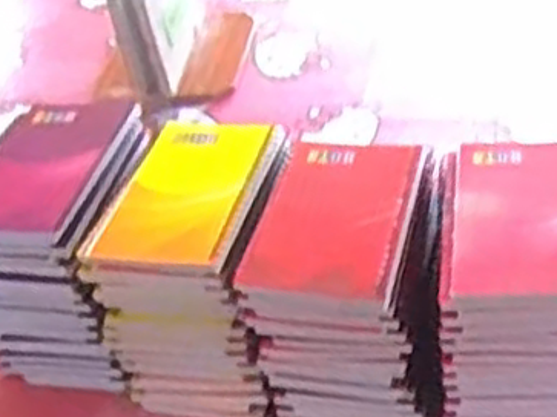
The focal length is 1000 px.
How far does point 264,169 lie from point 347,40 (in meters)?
0.40

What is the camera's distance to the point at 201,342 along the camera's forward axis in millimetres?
625

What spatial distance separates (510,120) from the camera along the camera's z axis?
33.28 inches

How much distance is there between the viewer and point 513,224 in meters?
0.55

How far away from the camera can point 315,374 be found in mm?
596

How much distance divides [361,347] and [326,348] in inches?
0.85

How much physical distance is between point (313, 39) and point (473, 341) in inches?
20.37

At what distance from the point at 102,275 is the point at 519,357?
0.816ft

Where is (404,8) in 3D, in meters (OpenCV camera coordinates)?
(0.133, -0.211, 1.048)

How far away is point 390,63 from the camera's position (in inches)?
37.22

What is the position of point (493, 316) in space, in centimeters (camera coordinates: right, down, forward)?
(11.4, 5.8, 52.7)

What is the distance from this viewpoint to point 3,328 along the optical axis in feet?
2.25

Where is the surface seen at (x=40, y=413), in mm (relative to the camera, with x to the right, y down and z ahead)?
(-154, 133, 679)

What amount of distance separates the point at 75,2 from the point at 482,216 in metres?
0.72

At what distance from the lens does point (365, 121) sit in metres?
0.87

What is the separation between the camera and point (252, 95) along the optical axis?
927 millimetres

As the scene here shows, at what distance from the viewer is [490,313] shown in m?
0.53

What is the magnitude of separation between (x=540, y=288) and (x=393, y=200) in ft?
0.34
